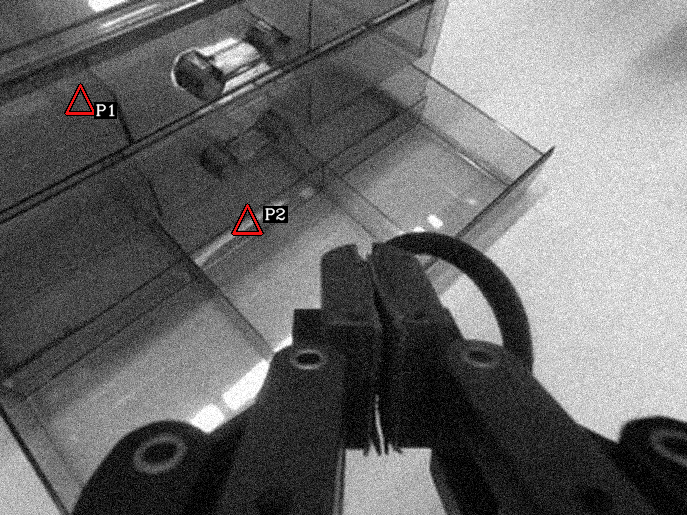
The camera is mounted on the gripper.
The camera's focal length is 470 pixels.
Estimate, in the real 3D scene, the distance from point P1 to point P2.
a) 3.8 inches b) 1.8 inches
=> a)
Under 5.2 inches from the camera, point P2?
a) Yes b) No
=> b)
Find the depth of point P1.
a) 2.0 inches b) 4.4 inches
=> b)
